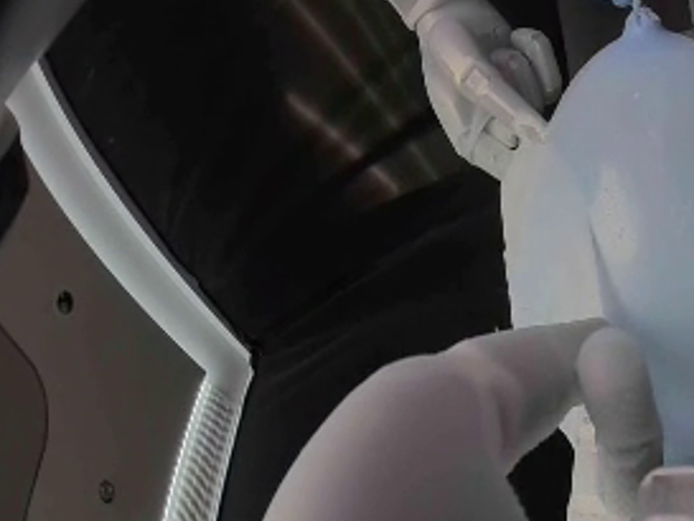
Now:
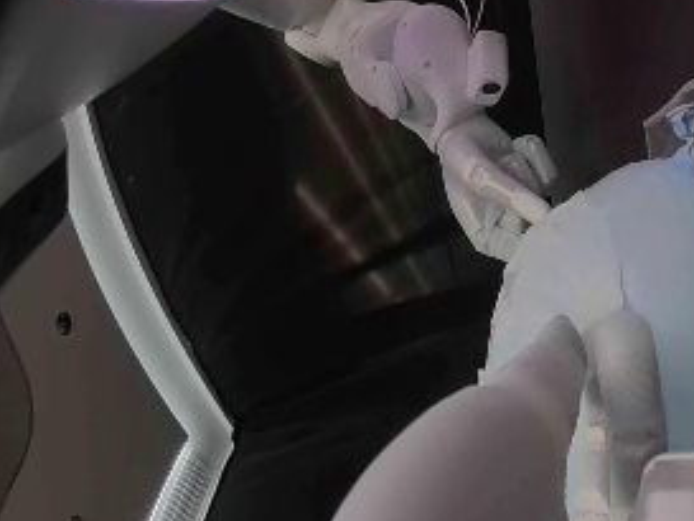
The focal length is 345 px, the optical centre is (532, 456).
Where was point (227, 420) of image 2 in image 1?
[243, 347]
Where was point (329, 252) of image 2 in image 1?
[325, 154]
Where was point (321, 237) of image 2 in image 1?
[316, 140]
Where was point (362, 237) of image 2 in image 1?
[358, 131]
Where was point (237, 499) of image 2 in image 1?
[261, 423]
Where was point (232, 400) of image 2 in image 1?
[246, 326]
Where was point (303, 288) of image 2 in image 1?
[304, 197]
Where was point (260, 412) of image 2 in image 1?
[275, 333]
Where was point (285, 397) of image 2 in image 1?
[299, 312]
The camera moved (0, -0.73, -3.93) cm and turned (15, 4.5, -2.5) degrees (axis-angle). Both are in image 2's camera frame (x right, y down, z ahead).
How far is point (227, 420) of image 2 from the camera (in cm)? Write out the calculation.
In image 1: (243, 347)
Lens distortion: too large to triangulate
Depth ~ 125.1 cm
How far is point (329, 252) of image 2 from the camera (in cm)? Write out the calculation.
In image 1: (325, 154)
Lens distortion: too large to triangulate
Depth ~ 98.0 cm
